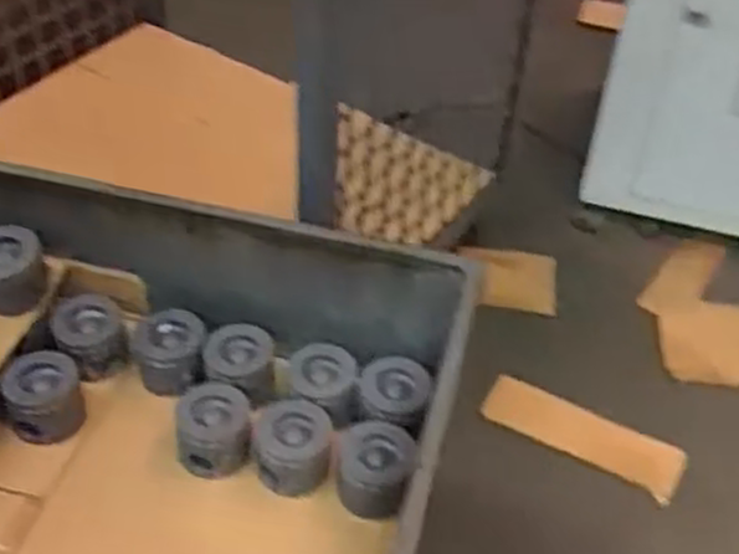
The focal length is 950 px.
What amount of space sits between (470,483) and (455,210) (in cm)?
56.1

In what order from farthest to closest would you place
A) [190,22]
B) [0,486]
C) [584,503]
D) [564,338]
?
1. [190,22]
2. [564,338]
3. [584,503]
4. [0,486]

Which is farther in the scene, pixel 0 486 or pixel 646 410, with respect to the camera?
pixel 646 410

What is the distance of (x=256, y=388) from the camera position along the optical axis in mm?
1237

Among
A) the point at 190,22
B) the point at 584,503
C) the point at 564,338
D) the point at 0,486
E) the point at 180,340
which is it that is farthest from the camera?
the point at 190,22

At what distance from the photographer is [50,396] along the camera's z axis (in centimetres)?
116.5

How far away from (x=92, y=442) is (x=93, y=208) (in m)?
0.299

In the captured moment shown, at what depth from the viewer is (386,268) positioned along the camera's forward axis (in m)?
1.148

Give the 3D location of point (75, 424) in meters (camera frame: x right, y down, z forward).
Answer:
(-0.371, 0.185, 1.199)

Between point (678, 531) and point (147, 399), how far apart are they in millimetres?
1124

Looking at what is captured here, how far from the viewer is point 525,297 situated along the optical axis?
2.091m

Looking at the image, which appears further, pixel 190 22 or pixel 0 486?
pixel 190 22

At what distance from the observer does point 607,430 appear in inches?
71.77

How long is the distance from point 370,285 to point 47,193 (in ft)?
1.440

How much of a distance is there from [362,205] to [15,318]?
23.15 inches

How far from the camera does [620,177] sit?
214.6cm

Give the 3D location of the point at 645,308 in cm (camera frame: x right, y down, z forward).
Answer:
(61.4, 7.1, 209.0)

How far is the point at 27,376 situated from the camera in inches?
45.93

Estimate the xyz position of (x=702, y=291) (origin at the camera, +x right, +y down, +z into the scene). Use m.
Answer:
(0.742, 0.032, 2.090)

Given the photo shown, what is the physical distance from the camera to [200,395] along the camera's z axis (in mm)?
1184

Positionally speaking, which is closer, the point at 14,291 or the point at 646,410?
the point at 14,291

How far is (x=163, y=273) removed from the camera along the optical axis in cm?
127.3

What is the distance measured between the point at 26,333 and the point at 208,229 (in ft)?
0.861
